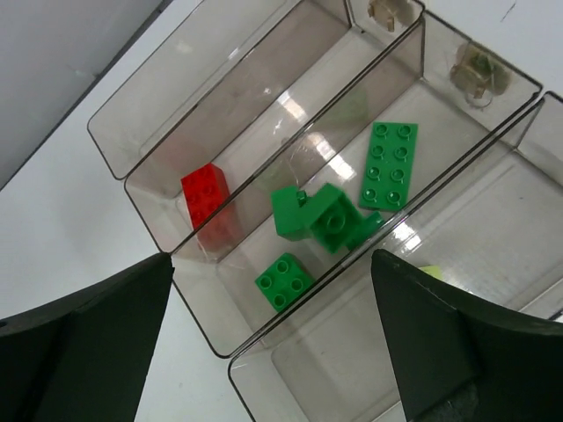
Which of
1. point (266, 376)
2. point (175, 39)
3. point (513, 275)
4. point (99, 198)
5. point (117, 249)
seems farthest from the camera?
point (99, 198)

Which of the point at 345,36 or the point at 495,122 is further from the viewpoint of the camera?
the point at 345,36

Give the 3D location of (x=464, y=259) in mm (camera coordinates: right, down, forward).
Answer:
(116, 30, 220)

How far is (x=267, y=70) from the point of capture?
269 mm

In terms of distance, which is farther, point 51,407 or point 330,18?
point 330,18

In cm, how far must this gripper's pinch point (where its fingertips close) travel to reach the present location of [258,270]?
12.3

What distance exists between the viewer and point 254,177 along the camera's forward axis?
0.220 meters

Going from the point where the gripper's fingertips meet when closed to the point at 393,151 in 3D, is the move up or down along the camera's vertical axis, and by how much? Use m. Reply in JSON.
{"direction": "up", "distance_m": 0.062}

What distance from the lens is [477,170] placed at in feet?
0.752

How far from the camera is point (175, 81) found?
0.317m

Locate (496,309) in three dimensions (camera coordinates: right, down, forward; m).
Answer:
(0.051, 0.023, 0.083)

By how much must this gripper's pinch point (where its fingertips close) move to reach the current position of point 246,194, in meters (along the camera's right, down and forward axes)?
(-0.019, -0.031, 0.080)

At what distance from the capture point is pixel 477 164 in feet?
0.755

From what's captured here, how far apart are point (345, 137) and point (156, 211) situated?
157 millimetres

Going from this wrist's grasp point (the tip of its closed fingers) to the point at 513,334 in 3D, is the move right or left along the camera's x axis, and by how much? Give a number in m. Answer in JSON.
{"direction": "right", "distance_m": 0.044}

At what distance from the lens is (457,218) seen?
0.227 metres

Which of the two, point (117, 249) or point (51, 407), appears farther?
point (117, 249)

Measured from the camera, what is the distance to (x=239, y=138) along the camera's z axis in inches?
12.03

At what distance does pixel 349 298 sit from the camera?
0.787 feet

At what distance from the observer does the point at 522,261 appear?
0.208m

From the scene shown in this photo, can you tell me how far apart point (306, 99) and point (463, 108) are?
0.391 ft

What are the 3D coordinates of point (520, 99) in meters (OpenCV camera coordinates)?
(0.128, -0.062, 0.186)

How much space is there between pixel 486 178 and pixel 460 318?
0.183m

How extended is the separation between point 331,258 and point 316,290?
6.5cm

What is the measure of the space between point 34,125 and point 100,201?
234 mm

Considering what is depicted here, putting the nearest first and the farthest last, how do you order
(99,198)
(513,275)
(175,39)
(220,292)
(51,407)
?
1. (51,407)
2. (513,275)
3. (220,292)
4. (175,39)
5. (99,198)

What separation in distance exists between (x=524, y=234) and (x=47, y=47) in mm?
538
